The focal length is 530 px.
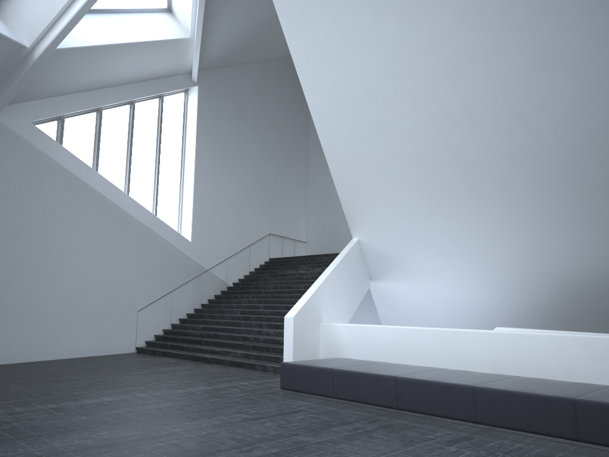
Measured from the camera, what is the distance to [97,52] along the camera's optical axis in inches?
539

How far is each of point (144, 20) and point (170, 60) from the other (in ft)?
6.35

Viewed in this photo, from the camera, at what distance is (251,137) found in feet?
74.2

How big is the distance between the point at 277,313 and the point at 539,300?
722cm

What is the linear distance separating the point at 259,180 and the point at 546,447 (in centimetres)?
1834

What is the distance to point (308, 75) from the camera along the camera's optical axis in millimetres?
12923

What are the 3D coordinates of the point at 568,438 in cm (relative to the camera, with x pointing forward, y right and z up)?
(564, 282, -224)

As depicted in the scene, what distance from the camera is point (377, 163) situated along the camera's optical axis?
13.8 meters

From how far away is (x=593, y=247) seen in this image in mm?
11273

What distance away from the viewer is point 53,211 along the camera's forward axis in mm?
14085

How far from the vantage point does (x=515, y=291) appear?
14.1 m

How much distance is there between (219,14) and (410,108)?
26.5 ft

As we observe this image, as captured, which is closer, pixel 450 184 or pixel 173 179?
pixel 450 184

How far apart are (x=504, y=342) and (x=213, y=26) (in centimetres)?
1302

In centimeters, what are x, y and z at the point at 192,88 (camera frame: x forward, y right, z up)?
(1982, -421, 526)

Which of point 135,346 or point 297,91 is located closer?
point 135,346

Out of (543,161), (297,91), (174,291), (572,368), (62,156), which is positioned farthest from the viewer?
(297,91)

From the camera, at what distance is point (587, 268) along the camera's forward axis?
1184 cm

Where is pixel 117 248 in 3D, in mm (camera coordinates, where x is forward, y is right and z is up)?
(15909, -5642, -601)

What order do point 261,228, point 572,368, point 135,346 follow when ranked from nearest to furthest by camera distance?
point 572,368, point 135,346, point 261,228

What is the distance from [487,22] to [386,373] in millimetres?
6129

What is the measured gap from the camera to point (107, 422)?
6.71 meters

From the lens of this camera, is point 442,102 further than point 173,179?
No
